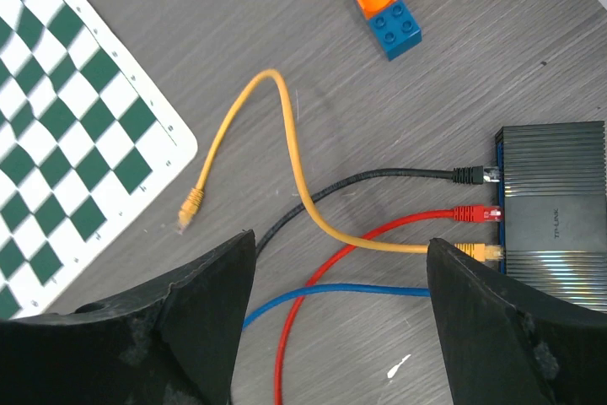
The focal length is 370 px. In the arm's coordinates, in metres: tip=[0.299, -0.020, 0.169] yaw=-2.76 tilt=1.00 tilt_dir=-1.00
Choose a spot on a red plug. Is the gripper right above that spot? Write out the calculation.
Red plug: pixel (467, 213)
Where the gripper would land: (391, 241)
Error right in the picture: about 0.056 m
Error up in the picture: about 0.022 m
Picture right, in the arm's axes = (cos(yaw), sin(yaw)) = (cos(-2.76), sin(-2.76)) = (-0.928, -0.372)
Picture up, in the arm's axes = (-sin(yaw), cos(yaw)) = (0.372, -0.928)
Move = error right * picture right + error up * picture up = 0.056 * (-0.928, -0.372) + 0.022 * (0.372, -0.928) = (-0.044, -0.041) m
New position = tip + move = (0.299, -0.020) + (-0.044, -0.041) = (0.255, -0.061) m
Distance to move = sqrt((-0.044)^2 + (-0.041)^2) = 0.060 m
Lined up (within 0.02 m)? 0.060 >= 0.02, so no
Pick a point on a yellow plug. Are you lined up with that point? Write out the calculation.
Yellow plug: pixel (189, 207)
Where the gripper would land: (391, 241)
Error right in the picture: about -0.188 m
Error up in the picture: about 0.030 m
Picture right, in the arm's axes = (cos(yaw), sin(yaw)) = (cos(-2.76), sin(-2.76)) = (-0.928, -0.372)
Picture up, in the arm's axes = (-sin(yaw), cos(yaw)) = (0.372, -0.928)
Move = error right * picture right + error up * picture up = -0.188 * (-0.928, -0.372) + 0.030 * (0.372, -0.928) = (0.186, 0.042) m
New position = tip + move = (0.299, -0.020) + (0.186, 0.042) = (0.485, 0.022) m
Distance to move = sqrt(0.186^2 + 0.042^2) = 0.191 m
Lined up (within 0.02 m)? 0.191 >= 0.02, so no
